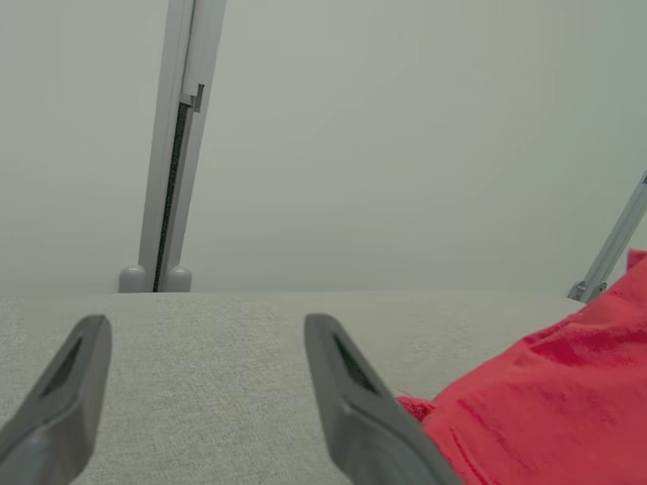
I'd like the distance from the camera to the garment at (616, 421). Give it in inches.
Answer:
9.9 in.
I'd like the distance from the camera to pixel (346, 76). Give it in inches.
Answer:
29.6 in.
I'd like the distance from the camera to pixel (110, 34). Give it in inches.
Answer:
22.3 in.
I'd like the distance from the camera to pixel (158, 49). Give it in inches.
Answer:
23.7 in.
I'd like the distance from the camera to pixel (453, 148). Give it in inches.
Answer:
35.6 in.
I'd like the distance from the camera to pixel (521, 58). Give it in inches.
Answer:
35.3 in.
